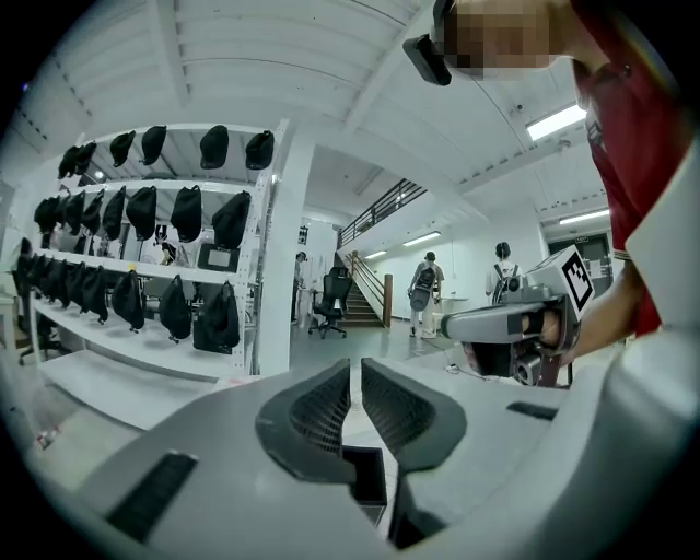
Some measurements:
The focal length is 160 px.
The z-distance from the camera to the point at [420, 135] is 61.4 inches.
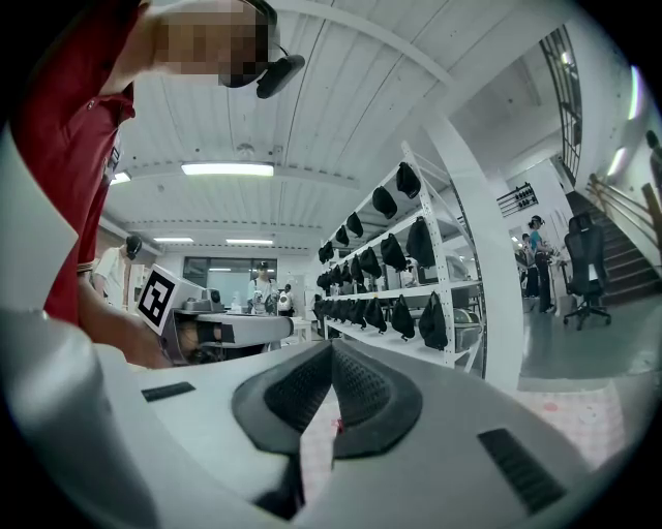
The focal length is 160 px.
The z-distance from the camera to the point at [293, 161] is 78.6 inches.
